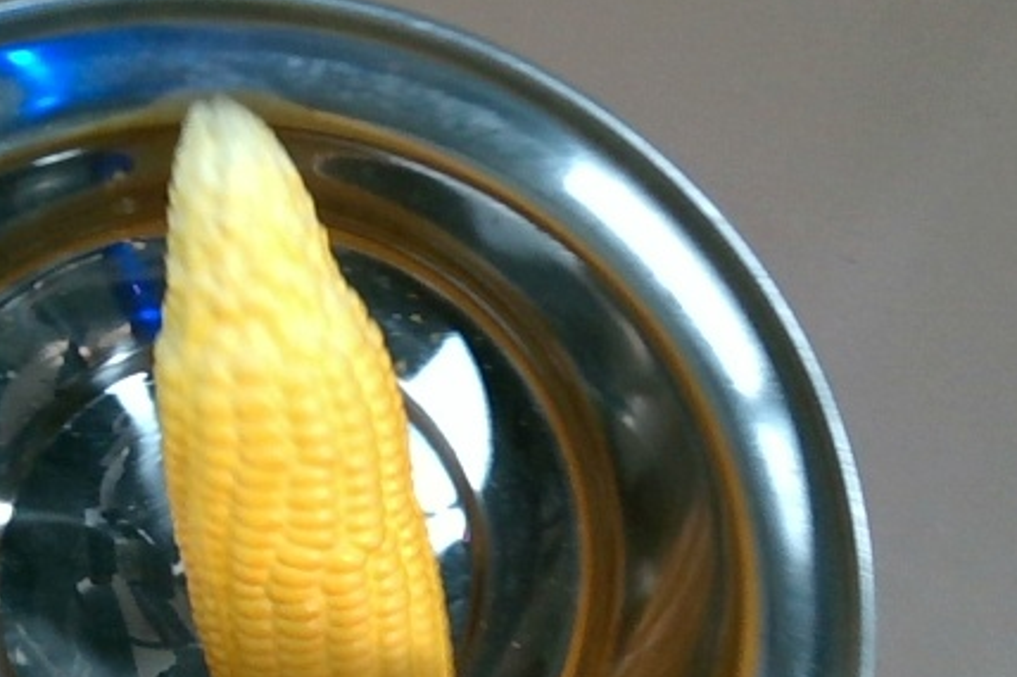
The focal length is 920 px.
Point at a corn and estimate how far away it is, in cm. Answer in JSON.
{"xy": [288, 478], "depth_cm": 15.2}
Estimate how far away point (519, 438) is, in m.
0.226
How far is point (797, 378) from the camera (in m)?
0.170
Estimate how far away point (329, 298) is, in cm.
15.2
